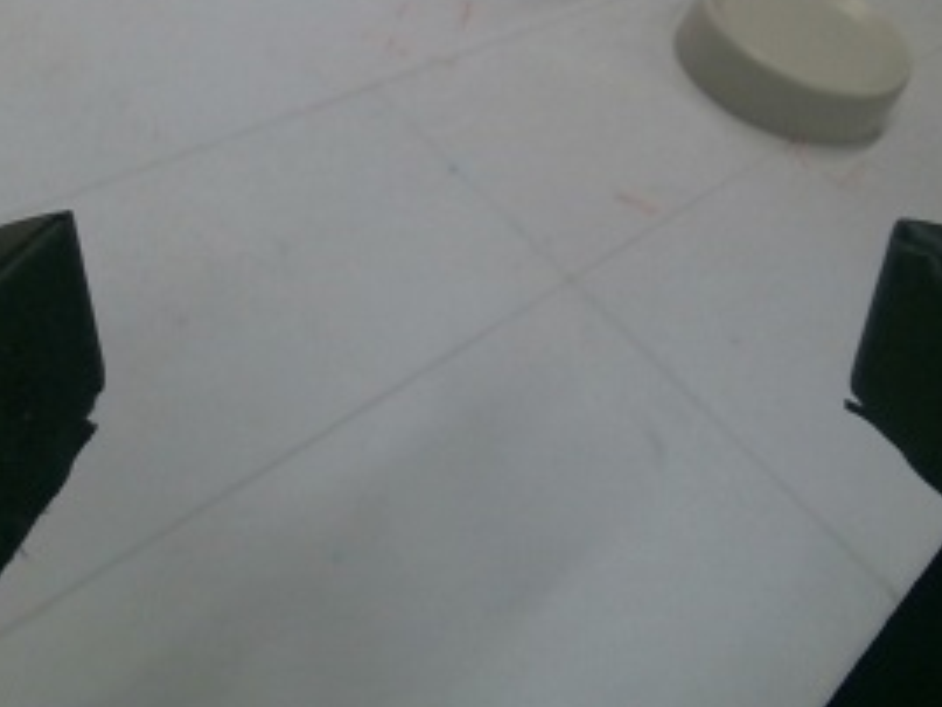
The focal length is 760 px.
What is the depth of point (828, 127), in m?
0.267
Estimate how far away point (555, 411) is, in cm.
18.4
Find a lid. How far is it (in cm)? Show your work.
Pixel: (796, 54)
Edge pixels: (695, 2), (892, 109)
Apparent span = sqrt((892 - 695)**2 + (109 - 2)**2) = 224 px
Physical span ~ 8.0 cm
Distance from the camera = focal length * physical span / apparent span = 760 * 8.0 / 224 = 27.1 cm
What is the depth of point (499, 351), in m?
0.191
